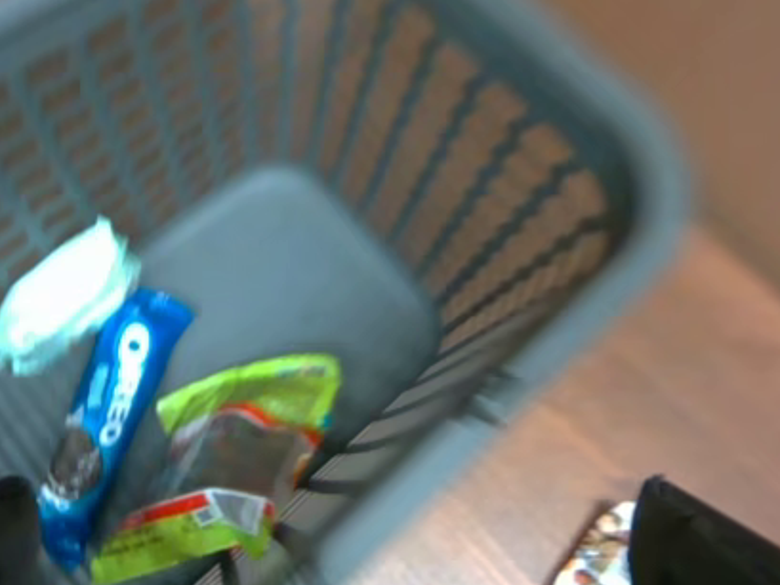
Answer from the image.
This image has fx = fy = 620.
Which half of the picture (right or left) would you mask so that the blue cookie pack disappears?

left

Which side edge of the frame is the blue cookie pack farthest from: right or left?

right

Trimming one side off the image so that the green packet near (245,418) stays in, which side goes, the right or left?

right

